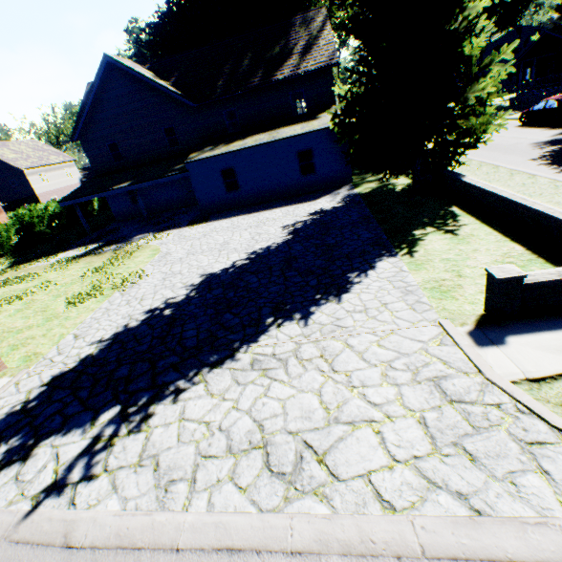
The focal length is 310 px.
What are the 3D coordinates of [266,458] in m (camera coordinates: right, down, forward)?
(-0.21, 2.48, 4.31)

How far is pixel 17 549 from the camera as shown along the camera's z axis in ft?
12.9

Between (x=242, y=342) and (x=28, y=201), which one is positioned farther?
(x=28, y=201)

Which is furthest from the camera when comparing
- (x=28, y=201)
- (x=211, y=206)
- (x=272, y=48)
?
(x=28, y=201)

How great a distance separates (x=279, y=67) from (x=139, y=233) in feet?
49.9

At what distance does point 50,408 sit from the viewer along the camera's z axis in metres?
6.18

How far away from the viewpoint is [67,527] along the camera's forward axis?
4046 millimetres

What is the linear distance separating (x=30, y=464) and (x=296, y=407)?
15.1 ft

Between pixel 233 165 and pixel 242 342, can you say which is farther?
pixel 233 165

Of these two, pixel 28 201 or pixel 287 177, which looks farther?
pixel 28 201

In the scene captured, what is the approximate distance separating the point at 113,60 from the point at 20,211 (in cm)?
3056

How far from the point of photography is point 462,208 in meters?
11.2

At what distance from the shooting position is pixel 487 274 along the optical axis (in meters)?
5.69

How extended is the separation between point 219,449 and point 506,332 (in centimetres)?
514

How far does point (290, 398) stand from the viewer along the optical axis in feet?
16.9

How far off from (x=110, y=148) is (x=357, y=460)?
93.4 ft

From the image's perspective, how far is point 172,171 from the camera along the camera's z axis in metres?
20.2

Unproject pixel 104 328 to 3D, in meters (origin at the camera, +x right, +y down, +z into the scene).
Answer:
(-5.26, 1.41, 8.98)

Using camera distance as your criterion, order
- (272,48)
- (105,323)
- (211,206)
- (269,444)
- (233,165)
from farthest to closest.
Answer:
(272,48), (211,206), (233,165), (105,323), (269,444)

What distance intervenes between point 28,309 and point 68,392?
7.65 m

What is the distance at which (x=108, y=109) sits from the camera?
74.8ft

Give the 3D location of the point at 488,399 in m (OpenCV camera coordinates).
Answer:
(2.92, 1.66, 4.41)

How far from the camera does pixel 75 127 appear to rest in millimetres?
23137
